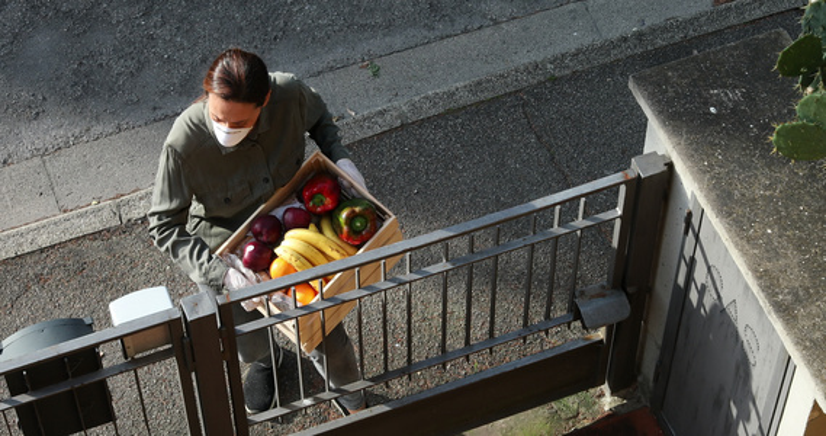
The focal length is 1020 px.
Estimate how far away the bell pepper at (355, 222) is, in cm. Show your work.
Edge pixels: (356, 197), (356, 247)
Real span: about 20.5 cm
Span in pixels = 247 - 197 = 50 px
Distance = focal length * real span / span in pixels = 1020 * 20.5 / 50 = 418.2 cm
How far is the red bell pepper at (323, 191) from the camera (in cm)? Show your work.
Edge pixels: (320, 173), (320, 215)
Real span: about 17.9 cm
Span in pixels = 215 - 173 = 42 px
Distance = focal length * real span / span in pixels = 1020 * 17.9 / 42 = 434.7 cm
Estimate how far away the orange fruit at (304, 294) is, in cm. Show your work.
Edge pixels: (295, 285), (311, 302)
Real span: about 9.2 cm
Span in pixels = sqrt((311 - 295)^2 + (302 - 285)^2) = 23 px
Distance = focal length * real span / span in pixels = 1020 * 9.2 / 23 = 408.0 cm
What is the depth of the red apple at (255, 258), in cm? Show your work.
Edge pixels: (242, 248), (270, 264)
Real span: about 13.1 cm
Span in pixels = sqrt((270 - 242)^2 + (264 - 248)^2) = 32 px
Distance = focal length * real span / span in pixels = 1020 * 13.1 / 32 = 417.6 cm
